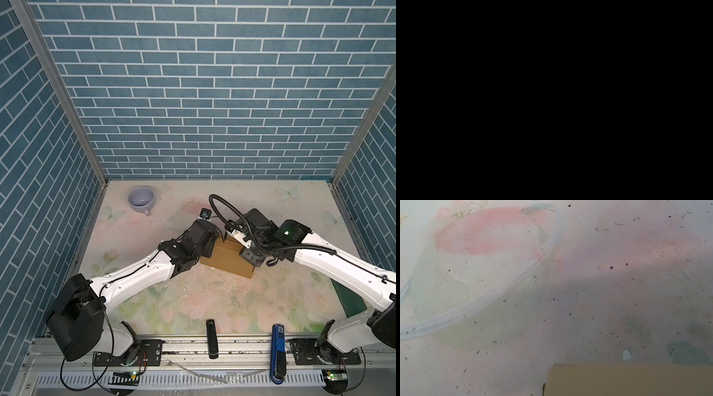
Compared with the spot at (537, 349), is the spot at (480, 230) farther from the camera? Answer in JSON.
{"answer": true}
Along the viewing direction, how far away is the spot at (498, 339) in cm? Answer in JSON.
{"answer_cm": 26.2}
The spot at (526, 368) to the spot at (480, 230), how far in cm? Answer in JSON.
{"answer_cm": 19.6}
